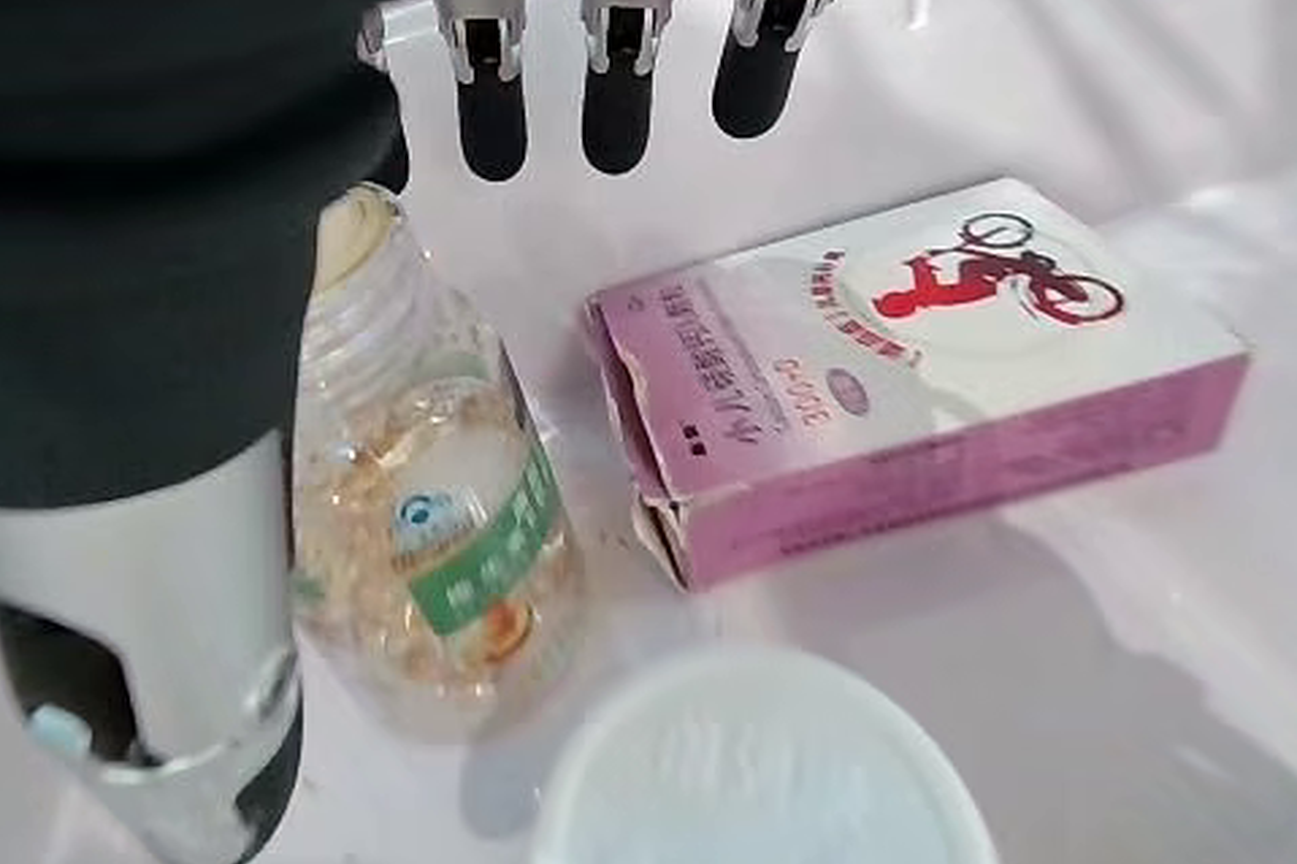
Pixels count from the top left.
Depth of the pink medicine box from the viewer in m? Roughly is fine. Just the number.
0.16
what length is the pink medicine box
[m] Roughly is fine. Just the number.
0.11
